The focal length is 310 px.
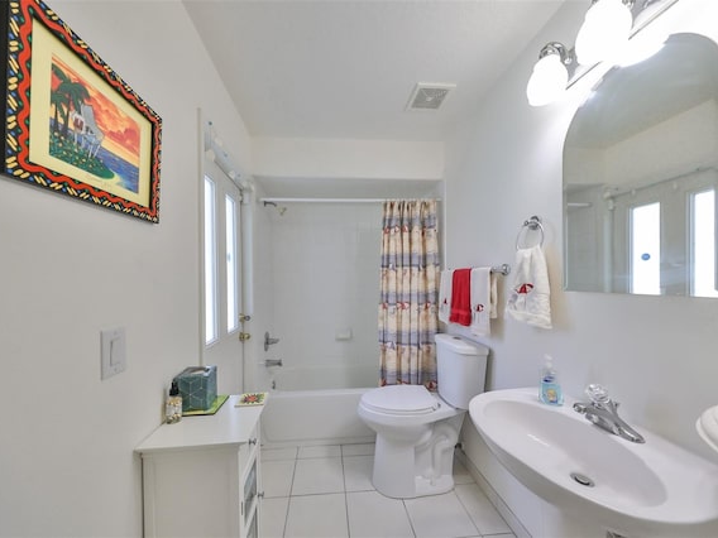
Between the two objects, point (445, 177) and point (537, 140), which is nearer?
point (537, 140)

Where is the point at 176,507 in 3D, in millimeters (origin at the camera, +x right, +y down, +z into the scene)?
(-564, 741, 1013)

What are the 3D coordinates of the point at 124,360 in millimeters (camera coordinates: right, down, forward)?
(-653, 257, 921)

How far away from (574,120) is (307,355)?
2.95m

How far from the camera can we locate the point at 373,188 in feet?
9.30

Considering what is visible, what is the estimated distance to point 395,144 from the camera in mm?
2544

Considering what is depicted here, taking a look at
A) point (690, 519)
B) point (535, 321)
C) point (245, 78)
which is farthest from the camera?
point (245, 78)

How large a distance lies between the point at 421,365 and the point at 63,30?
247cm

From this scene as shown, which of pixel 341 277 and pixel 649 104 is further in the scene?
pixel 341 277

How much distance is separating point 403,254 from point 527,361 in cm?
130

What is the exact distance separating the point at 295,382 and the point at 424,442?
176cm

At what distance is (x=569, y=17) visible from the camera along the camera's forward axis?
1.20 m

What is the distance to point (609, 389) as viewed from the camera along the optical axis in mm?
1022

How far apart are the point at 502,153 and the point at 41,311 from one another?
1.88 m

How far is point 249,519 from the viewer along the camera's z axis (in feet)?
3.98

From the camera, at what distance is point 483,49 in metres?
1.50

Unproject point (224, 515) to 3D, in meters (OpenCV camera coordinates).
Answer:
(-0.42, 0.79, 1.03)

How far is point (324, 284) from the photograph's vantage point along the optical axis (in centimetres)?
337

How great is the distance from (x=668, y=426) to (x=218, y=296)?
1.99 metres

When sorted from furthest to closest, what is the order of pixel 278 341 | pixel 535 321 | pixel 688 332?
pixel 278 341 > pixel 535 321 > pixel 688 332

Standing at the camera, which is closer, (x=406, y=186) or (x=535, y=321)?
(x=535, y=321)

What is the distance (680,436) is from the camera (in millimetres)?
798

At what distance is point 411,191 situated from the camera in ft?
9.59
